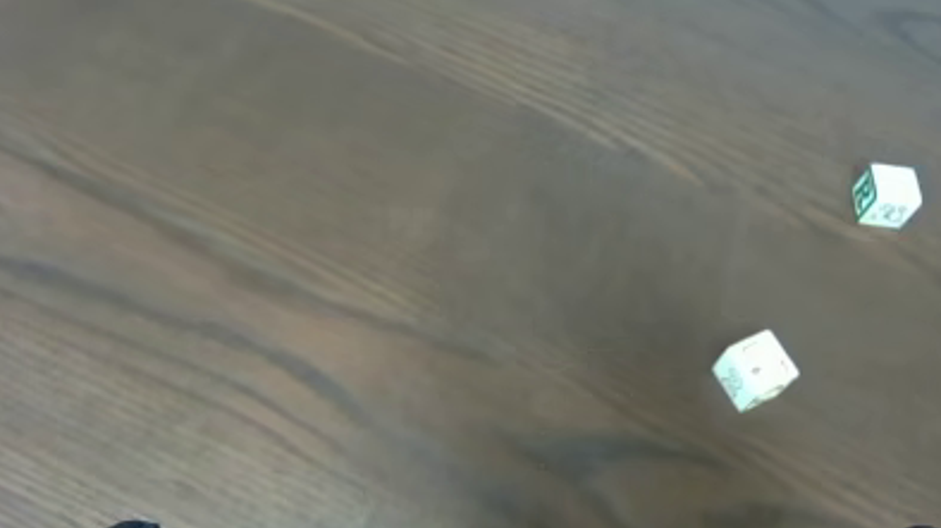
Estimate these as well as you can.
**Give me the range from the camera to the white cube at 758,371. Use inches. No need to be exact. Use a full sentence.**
From the lens, the white cube at 758,371 is about 17 inches away.

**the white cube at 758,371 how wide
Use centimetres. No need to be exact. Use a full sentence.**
The breadth of the white cube at 758,371 is about 4 centimetres.

